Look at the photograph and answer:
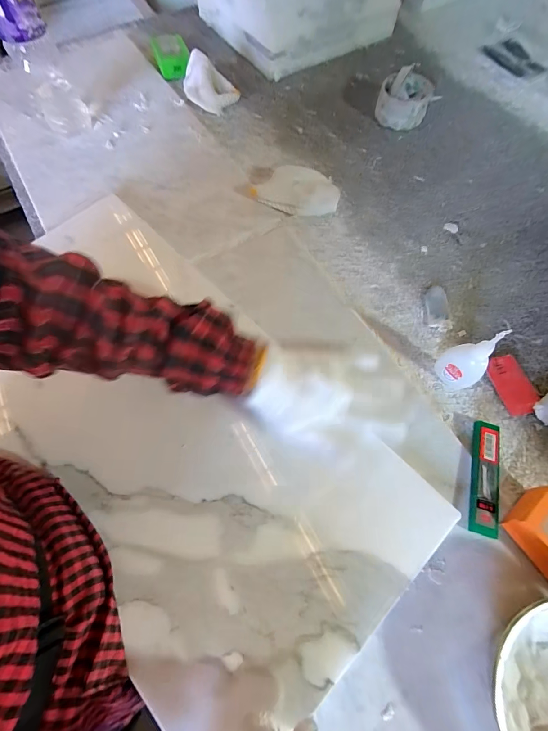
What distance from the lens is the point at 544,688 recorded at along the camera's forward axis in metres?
0.26

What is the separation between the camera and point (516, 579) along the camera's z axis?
0.994 feet

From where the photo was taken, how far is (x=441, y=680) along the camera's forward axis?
278mm

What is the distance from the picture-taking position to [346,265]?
448mm

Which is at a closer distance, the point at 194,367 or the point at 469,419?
the point at 194,367

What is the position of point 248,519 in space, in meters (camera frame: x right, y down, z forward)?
(-0.025, 0.149, 0.315)

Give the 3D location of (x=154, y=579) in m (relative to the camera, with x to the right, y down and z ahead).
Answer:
(-0.110, 0.196, 0.298)

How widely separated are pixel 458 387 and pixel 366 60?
2.140 feet

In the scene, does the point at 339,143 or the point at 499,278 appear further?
the point at 339,143

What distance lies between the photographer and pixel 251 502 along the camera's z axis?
12.65 inches

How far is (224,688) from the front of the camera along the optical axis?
26.7 centimetres

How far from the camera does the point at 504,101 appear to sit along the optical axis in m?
0.56

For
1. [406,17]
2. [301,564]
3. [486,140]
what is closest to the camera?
[301,564]

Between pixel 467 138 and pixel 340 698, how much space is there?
0.76 metres

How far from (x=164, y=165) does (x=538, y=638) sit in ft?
2.39

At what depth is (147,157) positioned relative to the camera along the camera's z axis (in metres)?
0.53

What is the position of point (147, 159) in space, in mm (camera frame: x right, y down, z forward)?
(-208, -338, 533)

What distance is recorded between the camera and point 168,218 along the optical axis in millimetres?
480

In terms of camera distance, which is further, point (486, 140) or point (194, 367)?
point (486, 140)

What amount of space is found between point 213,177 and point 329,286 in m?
0.26

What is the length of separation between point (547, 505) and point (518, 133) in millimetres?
595

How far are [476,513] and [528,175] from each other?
0.52 meters

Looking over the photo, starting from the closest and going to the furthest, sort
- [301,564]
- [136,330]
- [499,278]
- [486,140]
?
[136,330] < [301,564] < [499,278] < [486,140]
